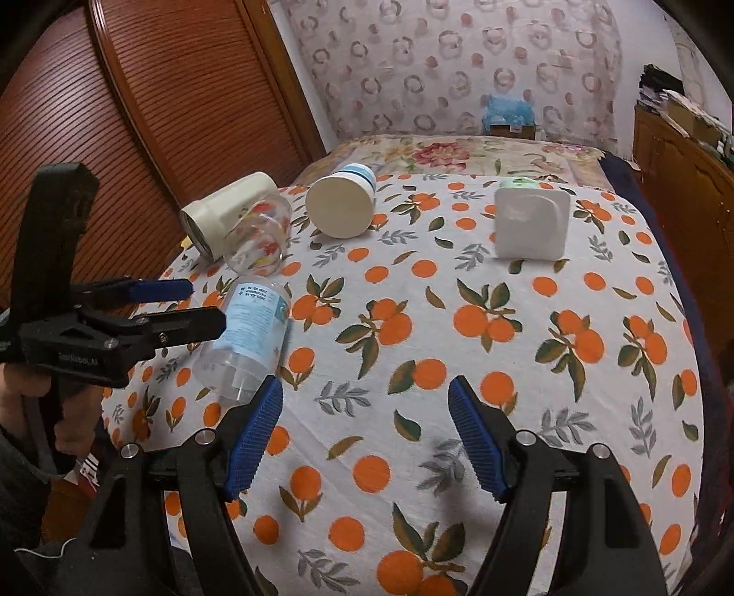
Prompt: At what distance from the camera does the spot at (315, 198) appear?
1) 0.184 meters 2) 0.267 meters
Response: 2)

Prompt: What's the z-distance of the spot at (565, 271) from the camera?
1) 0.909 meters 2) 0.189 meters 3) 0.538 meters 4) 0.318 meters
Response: 2)

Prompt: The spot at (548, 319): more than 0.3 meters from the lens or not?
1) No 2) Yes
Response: 1)

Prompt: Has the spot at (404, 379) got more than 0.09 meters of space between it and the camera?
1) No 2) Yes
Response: 2)

